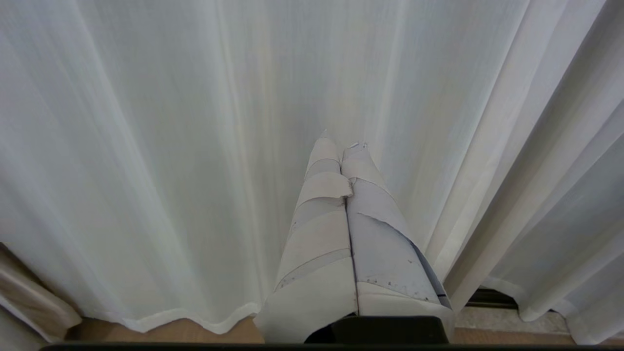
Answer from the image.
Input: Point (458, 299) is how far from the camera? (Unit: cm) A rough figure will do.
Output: 86 cm
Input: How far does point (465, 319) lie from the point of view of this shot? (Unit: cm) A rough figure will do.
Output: 107 cm
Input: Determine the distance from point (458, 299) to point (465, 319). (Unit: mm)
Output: 281 mm
